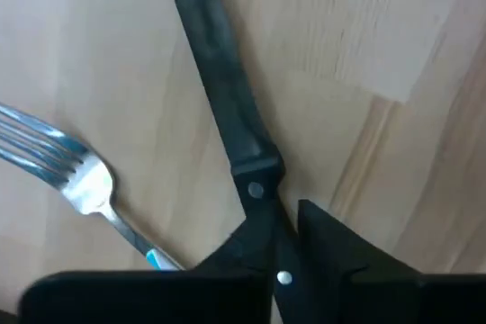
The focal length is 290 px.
Prompt: Which side of the black-handled knife near column 230, row 108 is the fork near column 83, row 181 on, left or right?
Options: right | left
Response: left

Prompt: Measuring horizontal pixel position from the image's left edge, is the fork near column 83, row 181 nearer to that edge than the black-handled knife near column 230, row 108?
Options: no | yes
Response: yes

Prompt: In a NumPy image array indexed as img[row, col] with row 0 at the top, is the row index of the black-handled knife near column 230, row 108 smaller than that of the fork near column 83, row 181?
Options: yes | no
Response: yes

